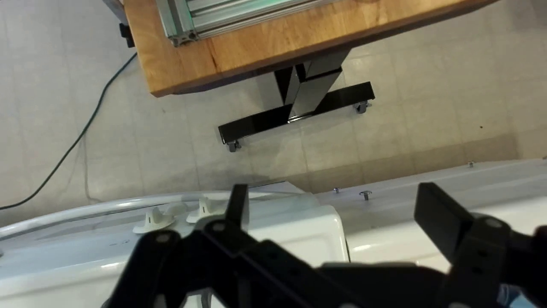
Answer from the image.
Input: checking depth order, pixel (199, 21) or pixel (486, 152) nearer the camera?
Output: pixel (199, 21)
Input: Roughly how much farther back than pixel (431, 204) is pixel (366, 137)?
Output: 1.20 m
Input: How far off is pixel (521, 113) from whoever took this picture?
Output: 1.38 m
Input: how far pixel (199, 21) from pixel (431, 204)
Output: 0.37 m
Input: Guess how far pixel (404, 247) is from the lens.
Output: 0.39 m
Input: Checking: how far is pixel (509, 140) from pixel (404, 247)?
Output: 1.32 m
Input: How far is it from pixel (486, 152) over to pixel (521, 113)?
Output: 0.24 m
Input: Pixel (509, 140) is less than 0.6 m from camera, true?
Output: no
